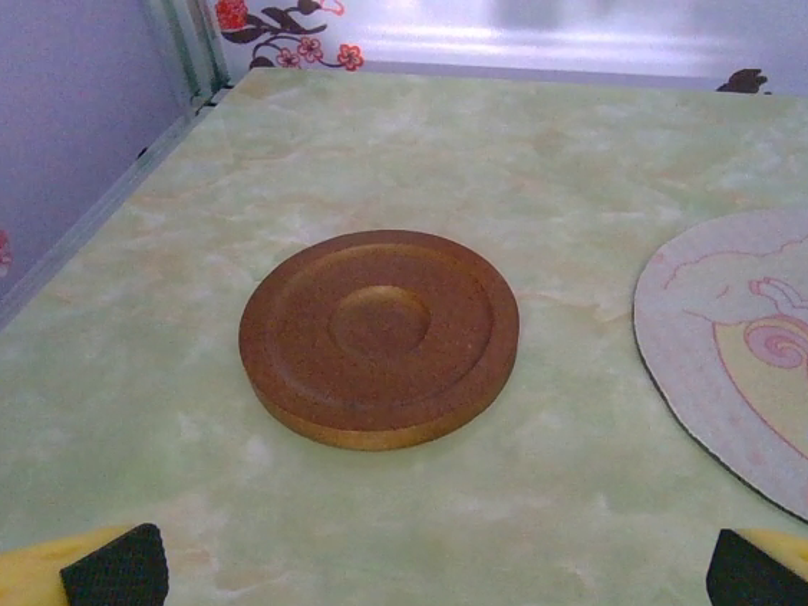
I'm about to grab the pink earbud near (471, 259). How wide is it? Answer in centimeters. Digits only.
not in the image

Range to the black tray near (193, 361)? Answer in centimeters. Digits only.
not found

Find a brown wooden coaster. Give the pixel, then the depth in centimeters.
(381, 338), 22.0 cm

